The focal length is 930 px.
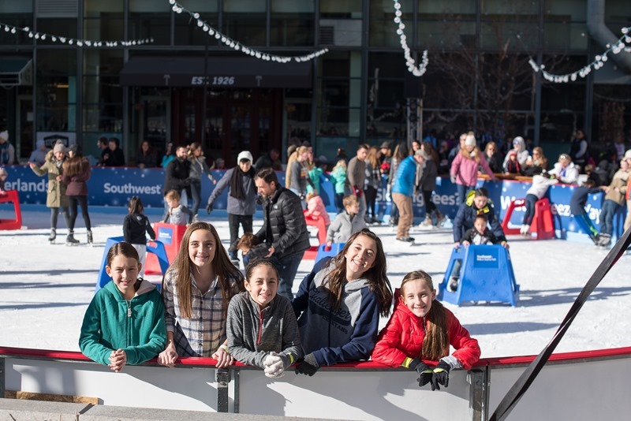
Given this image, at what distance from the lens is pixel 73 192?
13.1 m

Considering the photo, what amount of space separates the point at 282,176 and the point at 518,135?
9.32m

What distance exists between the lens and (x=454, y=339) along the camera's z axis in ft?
14.9

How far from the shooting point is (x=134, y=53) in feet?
88.3

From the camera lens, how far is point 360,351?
4445 mm

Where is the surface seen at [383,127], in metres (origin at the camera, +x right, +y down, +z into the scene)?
(1.92, -2.34, 26.09)

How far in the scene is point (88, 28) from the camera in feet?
88.6

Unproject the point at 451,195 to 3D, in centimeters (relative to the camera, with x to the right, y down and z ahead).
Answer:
(257, -29, 1753)

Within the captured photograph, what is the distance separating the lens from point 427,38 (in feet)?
85.0

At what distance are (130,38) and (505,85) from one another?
10772 millimetres

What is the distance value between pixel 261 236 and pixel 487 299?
276 centimetres

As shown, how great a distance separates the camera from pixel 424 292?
14.7 feet

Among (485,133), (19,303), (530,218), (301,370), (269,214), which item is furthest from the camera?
(485,133)

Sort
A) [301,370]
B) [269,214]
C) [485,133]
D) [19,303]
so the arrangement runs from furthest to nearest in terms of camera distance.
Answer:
1. [485,133]
2. [19,303]
3. [269,214]
4. [301,370]

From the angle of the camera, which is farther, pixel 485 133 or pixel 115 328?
pixel 485 133

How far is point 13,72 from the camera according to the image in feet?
86.6

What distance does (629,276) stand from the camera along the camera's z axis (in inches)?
471

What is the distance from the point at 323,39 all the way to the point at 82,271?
1618 centimetres

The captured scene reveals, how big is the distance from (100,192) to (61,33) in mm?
9666

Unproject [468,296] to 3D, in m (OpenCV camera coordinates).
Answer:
(1.58, 0.89, 9.59)

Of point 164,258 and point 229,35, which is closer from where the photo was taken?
point 164,258

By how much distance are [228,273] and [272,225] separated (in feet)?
10.3

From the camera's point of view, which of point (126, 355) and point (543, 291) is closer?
point (126, 355)
